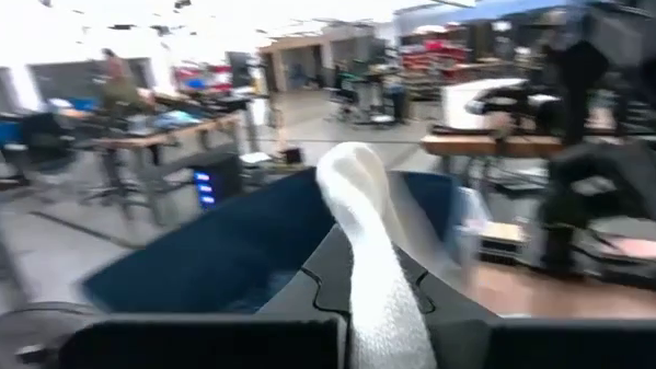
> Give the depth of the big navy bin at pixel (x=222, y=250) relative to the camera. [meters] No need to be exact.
Around 0.47m.
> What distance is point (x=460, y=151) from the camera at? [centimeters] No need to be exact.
Approximately 171cm.
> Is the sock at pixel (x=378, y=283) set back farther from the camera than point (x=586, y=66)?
No.
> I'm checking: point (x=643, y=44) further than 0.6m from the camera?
No.
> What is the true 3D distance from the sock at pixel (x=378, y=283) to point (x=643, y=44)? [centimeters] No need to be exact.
Somewhere around 50cm.
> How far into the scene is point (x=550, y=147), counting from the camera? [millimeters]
1517mm or so.
